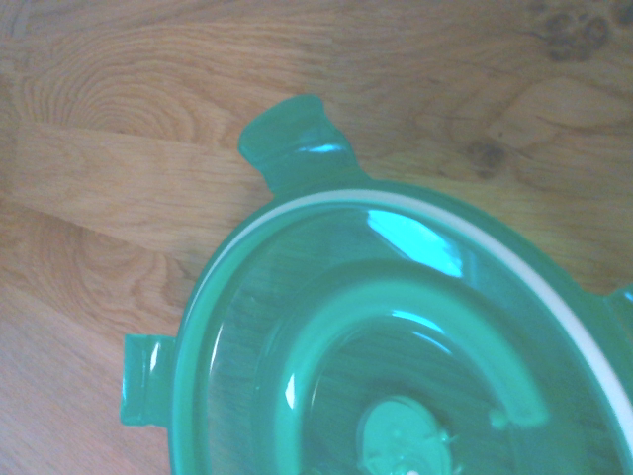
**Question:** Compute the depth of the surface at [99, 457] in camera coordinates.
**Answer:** 30.4 centimeters

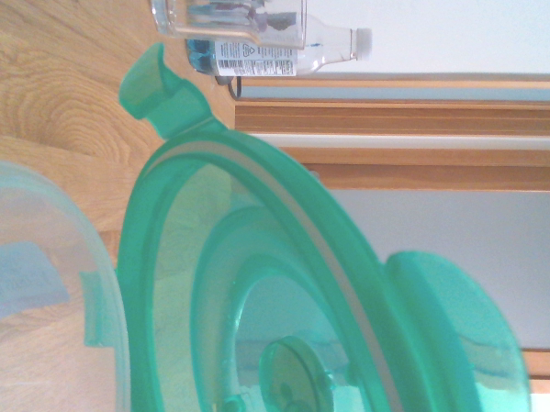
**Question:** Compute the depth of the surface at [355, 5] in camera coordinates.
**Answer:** 117.1 centimeters

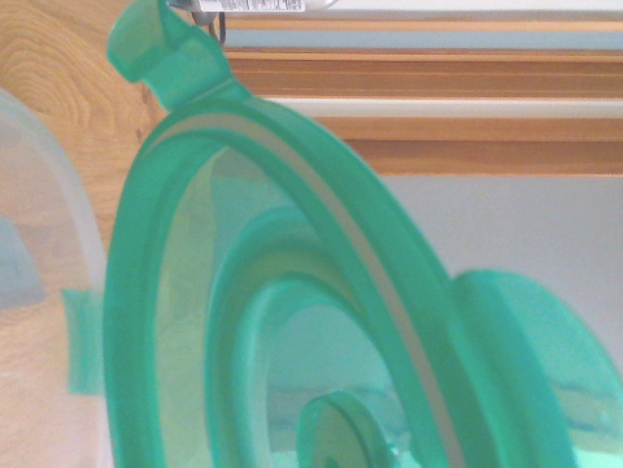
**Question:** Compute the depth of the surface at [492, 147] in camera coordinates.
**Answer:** 315.8 centimeters

